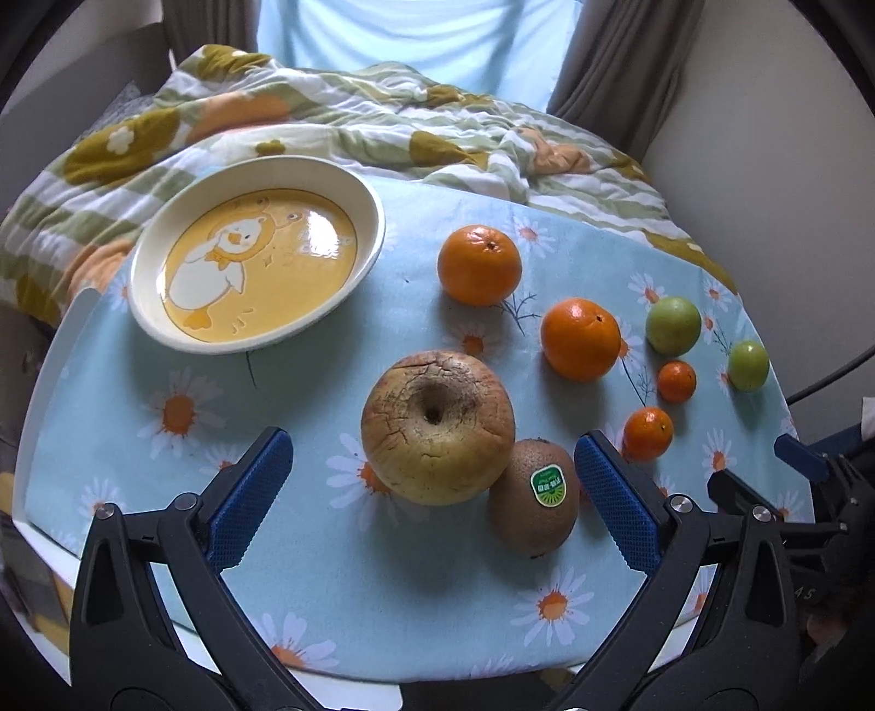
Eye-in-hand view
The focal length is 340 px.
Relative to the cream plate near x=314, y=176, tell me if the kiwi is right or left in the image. Right.
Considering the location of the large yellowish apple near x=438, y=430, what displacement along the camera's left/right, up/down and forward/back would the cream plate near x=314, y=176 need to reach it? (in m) Right 0.107 m / down 0.177 m / back 0.124 m.
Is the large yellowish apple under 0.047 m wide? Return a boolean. False
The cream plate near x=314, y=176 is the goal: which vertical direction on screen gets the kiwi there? Up.
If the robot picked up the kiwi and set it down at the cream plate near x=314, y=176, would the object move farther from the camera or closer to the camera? Farther.
